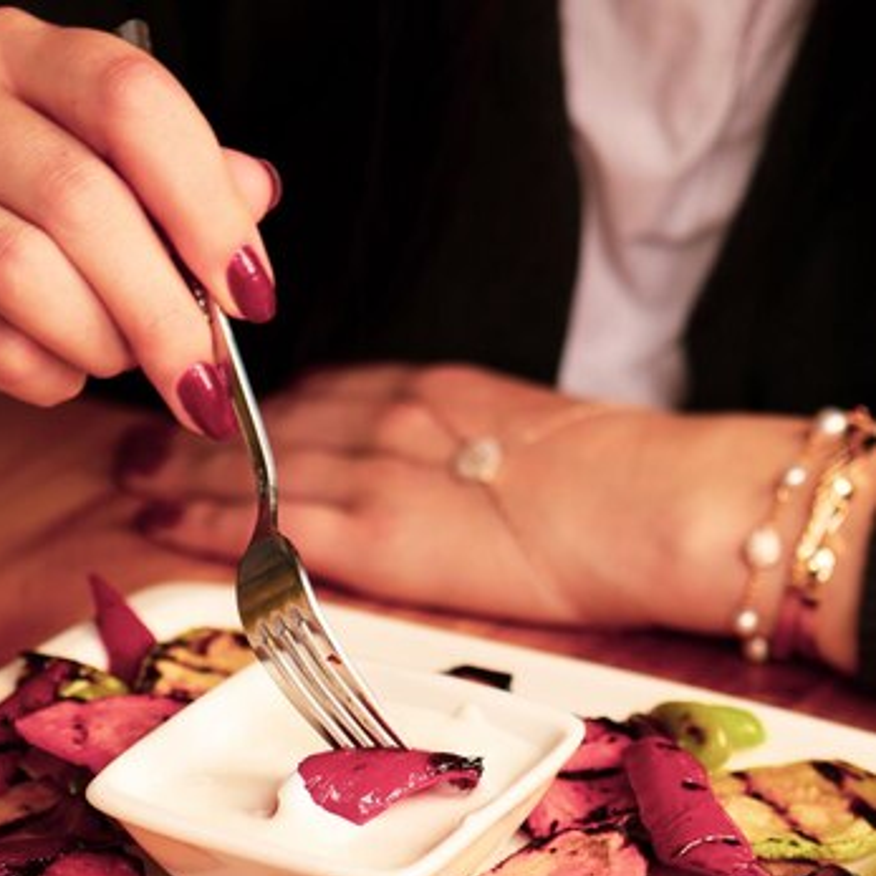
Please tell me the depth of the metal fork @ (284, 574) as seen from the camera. 24.7 inches.
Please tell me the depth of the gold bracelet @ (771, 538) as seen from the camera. 29.2 inches.
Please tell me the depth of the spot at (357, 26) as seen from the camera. 36.1 inches.
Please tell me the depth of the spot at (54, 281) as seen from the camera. 25.4 inches.
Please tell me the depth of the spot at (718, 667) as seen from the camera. 29.6 inches.
